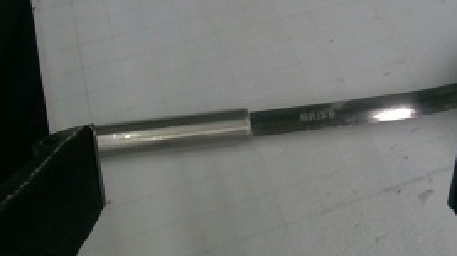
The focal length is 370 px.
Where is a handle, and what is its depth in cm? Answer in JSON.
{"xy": [166, 133], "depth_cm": 21.7}
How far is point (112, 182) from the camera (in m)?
0.22
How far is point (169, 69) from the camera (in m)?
0.25
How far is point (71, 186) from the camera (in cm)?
8.0
